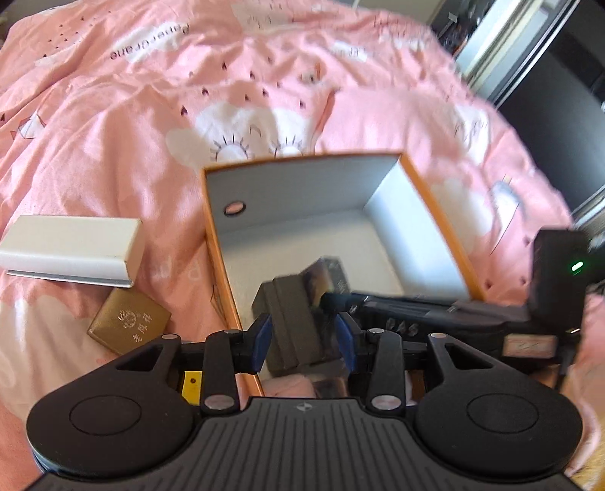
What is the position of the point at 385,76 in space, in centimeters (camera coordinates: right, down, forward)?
(20.9, -42.9, 60.5)

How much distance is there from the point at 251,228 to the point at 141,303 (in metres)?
0.15

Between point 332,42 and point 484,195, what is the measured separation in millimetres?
606

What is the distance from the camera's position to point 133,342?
0.649 feet

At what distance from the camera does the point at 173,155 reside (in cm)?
29.6

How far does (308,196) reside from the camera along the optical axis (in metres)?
0.31

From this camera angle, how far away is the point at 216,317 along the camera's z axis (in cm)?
26.5

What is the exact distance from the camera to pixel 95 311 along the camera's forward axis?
8.24 inches

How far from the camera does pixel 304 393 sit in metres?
0.18

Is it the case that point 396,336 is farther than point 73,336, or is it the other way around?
point 73,336

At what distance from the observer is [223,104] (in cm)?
35.8

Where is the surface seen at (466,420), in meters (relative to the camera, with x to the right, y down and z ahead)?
(0.036, 0.038, 0.046)

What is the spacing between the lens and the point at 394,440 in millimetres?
45

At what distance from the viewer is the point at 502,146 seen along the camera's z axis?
554mm

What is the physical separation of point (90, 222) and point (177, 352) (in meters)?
0.20

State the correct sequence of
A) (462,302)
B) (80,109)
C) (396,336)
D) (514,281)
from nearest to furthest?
(396,336) → (462,302) → (80,109) → (514,281)

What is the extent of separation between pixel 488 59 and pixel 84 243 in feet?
11.01

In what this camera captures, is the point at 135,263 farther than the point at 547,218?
No

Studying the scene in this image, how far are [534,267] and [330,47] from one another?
0.75 metres

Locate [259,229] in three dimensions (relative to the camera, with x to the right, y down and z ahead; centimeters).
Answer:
(-5.0, -1.8, 32.7)

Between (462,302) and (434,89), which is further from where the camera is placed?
(434,89)

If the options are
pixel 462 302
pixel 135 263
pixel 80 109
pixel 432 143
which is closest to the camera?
pixel 462 302

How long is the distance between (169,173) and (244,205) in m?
0.10
